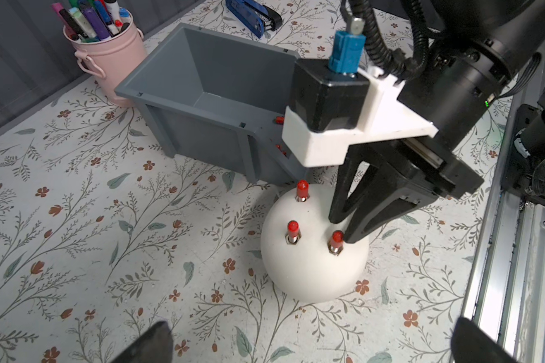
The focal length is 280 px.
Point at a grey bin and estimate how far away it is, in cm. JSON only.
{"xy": [209, 88], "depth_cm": 49.8}
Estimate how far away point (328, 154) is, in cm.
14.7
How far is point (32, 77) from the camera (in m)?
0.466
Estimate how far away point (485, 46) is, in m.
0.163
